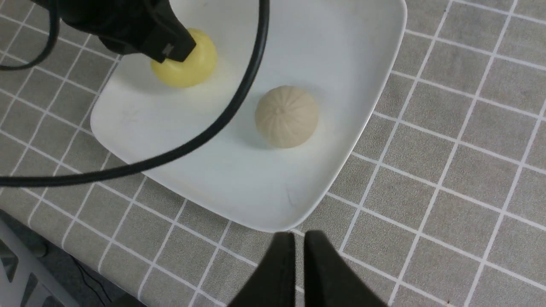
Prompt: Relative to the photo, should the ribbed cream bun at (286,116) be pushed down or up so it arrives at the white square plate at (239,183)? Answer in JSON.
Response: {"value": "down"}

Prompt: Is the ribbed cream bun at (286,116) narrow enough to fit in the gripper, which opens to 3.9 cm? Answer in JSON.
Response: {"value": false}

Prompt: Toward which side of the frame must the smooth pale yellow bun at (192,70) be moved to get to the ribbed cream bun at (286,116)? Say left or right. Answer in JSON.
Response: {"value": "right"}

Prompt: what's the camera-frame offset from the white square plate at (239,183) to the smooth pale yellow bun at (192,70) (left/right, up/down, forward/back)? (Unit: cm) Count left and down and forward as positive. Answer in JSON.
Response: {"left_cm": 4.1, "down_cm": -9.9, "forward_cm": 0.0}

